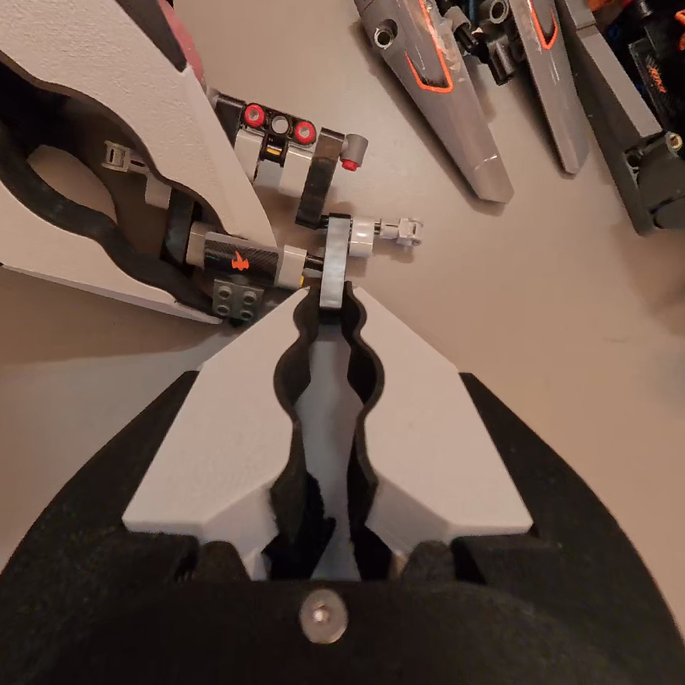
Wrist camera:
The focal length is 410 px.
Judging by eye, pixel (672, 589) is 15.4cm from the camera.
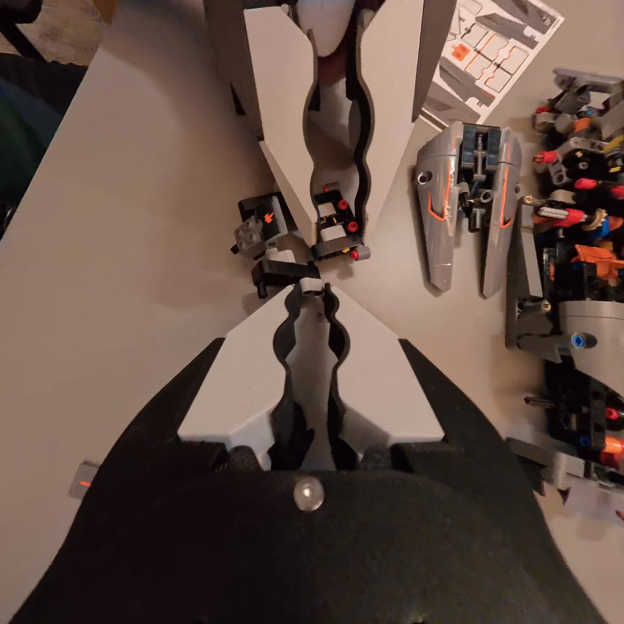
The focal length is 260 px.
Judging by eye, pixel (180, 440) is 6.2cm from the camera.
